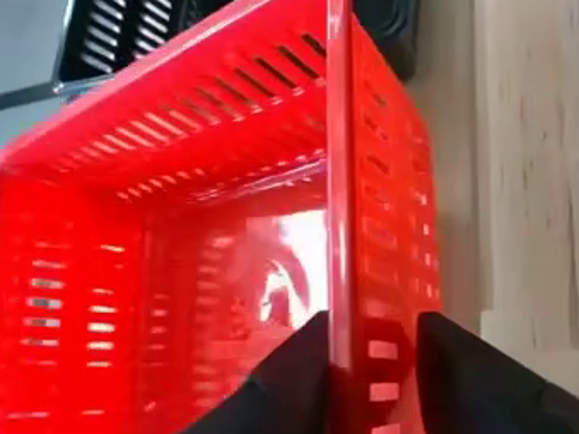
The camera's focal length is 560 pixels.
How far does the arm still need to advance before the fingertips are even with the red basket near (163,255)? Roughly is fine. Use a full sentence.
Depth-wise, along the approach, the red basket near (163,255) lies in front of the fingers by 5in.
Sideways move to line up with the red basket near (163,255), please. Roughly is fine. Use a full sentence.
Compared with the fingertips, the red basket near (163,255) sits off to the side by 3in to the left.
